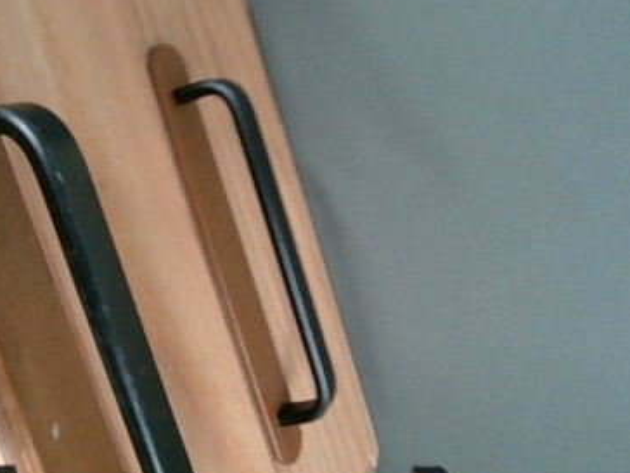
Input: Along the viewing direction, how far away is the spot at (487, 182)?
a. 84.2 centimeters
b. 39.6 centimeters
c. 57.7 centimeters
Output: b
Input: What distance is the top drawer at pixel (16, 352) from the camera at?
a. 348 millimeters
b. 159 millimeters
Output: b
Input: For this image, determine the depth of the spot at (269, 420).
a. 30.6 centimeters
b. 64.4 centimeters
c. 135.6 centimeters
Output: a
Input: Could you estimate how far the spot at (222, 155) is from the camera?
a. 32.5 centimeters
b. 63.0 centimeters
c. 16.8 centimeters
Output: a
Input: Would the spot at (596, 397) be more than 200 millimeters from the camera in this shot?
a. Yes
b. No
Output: a
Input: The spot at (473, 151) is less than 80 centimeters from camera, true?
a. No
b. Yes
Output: b
